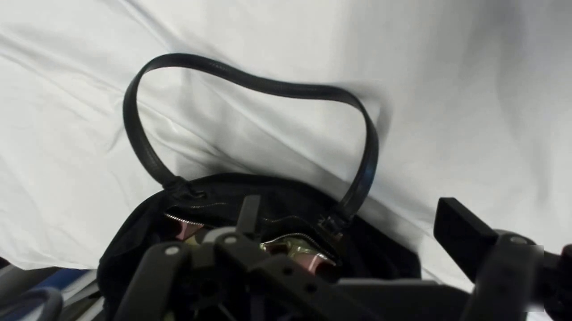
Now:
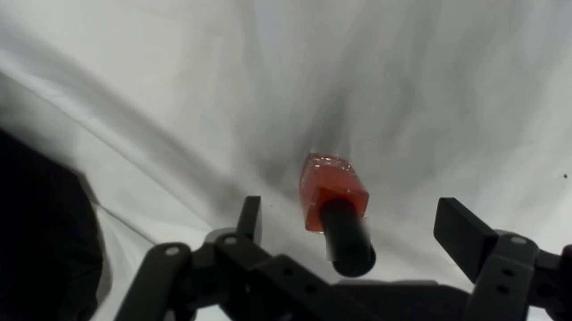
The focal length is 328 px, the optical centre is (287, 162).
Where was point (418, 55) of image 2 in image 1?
out of view
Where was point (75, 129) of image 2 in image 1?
[418, 232]
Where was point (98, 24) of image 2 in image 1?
[441, 185]
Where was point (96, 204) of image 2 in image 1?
[421, 266]
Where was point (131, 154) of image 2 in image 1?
hidden
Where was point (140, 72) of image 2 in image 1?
hidden
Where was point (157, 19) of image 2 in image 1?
[477, 183]
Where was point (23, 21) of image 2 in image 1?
[401, 184]
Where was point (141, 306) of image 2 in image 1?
on the gripper
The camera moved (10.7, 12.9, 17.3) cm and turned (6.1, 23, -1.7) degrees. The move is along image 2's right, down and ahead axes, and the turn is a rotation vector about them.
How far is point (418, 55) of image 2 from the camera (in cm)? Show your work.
In image 1: out of view, so can't triangulate
Depth by eye ≈ 17.6 cm
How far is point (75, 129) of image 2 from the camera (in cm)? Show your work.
In image 1: (418, 232)
Lens distortion: small
Without the rotation = (418, 232) rotated by (-6.1, -23, 1.7) degrees = (279, 265)
Disparity in x = 279 − 75 = 204 px
Pixels from centre = 279 − 287 = -8 px
Depth = (focal length × move right − pixels from centre × move ahead) ÷ disparity = (328 × 10.7 − (-8) × 17.3) ÷ 204 = (3509.6 − (-138.4)) ÷ 204 = 3648 ÷ 204 = 17.9 cm
